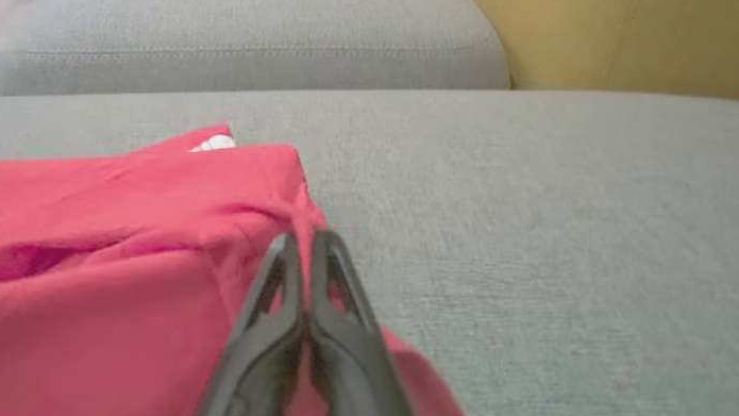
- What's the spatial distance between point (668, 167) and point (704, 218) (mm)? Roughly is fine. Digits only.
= 47
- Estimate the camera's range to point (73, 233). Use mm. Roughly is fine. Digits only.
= 142
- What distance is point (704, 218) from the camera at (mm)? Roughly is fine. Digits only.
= 266
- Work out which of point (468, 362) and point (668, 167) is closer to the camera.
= point (468, 362)
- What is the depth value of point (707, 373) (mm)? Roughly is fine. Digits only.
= 192
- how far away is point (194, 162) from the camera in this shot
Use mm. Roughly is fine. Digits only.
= 206
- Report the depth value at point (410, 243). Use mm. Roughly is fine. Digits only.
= 226
